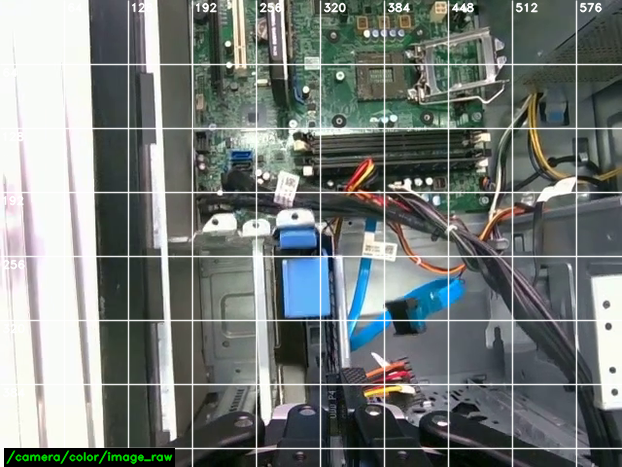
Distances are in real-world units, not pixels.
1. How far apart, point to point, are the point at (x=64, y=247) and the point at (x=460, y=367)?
Straight line: 35.6 cm.
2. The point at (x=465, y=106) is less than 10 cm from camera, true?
No
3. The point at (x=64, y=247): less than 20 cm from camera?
No
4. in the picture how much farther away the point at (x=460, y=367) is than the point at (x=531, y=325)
Just about 12.1 cm.
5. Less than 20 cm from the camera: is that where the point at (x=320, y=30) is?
No
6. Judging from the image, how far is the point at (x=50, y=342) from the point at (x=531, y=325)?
They're about 36.2 cm apart.
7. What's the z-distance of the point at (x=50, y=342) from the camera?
I'd estimate 32.3 cm.
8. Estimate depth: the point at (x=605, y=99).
Roughly 33.5 cm from the viewpoint.
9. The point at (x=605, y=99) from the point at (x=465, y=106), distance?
Estimated: 12.9 cm.
